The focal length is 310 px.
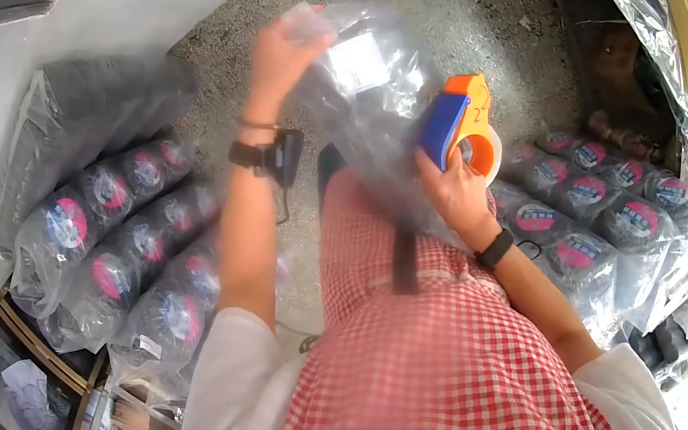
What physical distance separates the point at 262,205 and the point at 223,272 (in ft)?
0.279

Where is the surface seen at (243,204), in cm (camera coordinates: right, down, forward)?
(-10.7, -1.1, 31.9)

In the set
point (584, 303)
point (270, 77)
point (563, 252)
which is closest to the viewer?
point (270, 77)

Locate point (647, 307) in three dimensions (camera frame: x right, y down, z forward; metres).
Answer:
(0.989, 0.319, 0.627)

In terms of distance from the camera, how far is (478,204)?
38.4 centimetres

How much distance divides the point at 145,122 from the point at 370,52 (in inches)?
32.19

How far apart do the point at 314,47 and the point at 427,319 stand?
29.1cm

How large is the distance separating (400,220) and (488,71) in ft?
3.019

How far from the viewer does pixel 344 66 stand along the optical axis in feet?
1.147

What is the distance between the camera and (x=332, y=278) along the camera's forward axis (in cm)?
44.4

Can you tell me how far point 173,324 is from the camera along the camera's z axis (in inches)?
26.75

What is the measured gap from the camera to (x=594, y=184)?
0.747m

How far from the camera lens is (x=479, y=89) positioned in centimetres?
35.3

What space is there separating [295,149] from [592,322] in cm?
87.2

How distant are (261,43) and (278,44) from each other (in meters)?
0.020

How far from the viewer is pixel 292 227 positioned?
1.393 meters

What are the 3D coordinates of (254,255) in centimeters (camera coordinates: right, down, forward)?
(-9.8, 4.4, 32.6)

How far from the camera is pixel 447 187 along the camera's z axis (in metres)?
0.376

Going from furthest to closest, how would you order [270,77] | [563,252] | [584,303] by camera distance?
[563,252]
[584,303]
[270,77]

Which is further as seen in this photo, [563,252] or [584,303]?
[563,252]

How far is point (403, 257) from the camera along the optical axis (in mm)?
377
